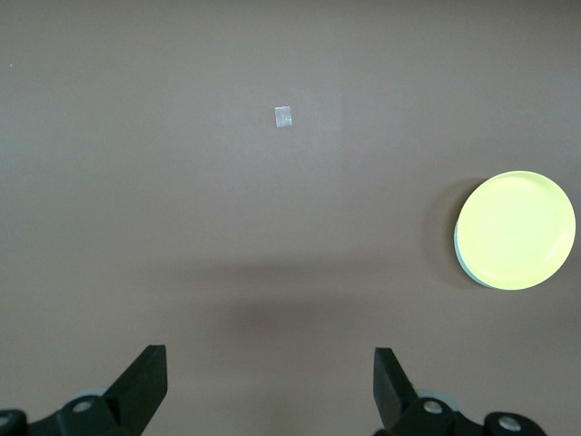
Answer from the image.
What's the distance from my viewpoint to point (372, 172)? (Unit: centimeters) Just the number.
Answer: 55
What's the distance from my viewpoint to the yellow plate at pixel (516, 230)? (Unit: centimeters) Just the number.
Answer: 56
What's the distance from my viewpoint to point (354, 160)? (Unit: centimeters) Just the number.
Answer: 55
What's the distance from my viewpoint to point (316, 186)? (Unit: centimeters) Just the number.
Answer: 56
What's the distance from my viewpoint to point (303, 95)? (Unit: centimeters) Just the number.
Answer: 54
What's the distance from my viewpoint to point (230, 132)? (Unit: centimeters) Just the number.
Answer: 54
